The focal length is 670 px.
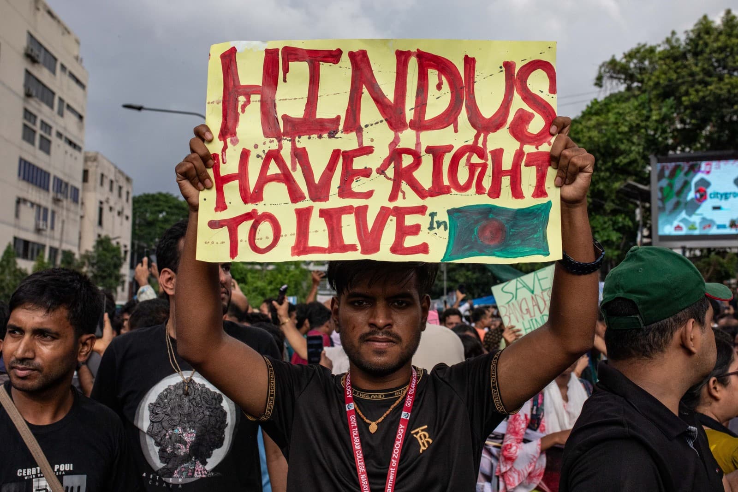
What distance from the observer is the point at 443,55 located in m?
2.12

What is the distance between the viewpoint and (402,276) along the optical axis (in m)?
2.22

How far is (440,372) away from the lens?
7.45 ft

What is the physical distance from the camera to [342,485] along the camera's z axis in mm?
2008

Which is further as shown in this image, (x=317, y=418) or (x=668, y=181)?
(x=668, y=181)

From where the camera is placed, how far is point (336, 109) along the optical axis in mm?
2141

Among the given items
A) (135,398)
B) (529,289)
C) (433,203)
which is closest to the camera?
(433,203)

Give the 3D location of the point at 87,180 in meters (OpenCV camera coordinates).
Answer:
(-24.49, -5.70, 58.38)

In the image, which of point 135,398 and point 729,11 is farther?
point 729,11

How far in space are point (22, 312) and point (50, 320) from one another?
0.11 meters

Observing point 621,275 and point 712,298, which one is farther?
point 712,298

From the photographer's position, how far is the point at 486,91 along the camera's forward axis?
2.12 meters

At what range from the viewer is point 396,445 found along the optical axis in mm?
2020

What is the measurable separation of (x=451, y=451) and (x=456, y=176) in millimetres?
845

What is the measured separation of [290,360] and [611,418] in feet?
20.1

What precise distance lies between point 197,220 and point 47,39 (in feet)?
172

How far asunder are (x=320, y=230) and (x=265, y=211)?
19 centimetres

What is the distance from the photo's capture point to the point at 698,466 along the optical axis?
204cm

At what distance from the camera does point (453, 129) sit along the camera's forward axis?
2.12 m

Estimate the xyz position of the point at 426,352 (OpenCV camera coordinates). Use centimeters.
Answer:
(36, 66, 416)

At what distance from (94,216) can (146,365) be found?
60.3 metres

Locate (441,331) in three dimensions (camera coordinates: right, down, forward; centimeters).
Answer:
(47, 56, 438)

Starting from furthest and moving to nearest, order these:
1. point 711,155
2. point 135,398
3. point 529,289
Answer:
point 711,155, point 529,289, point 135,398
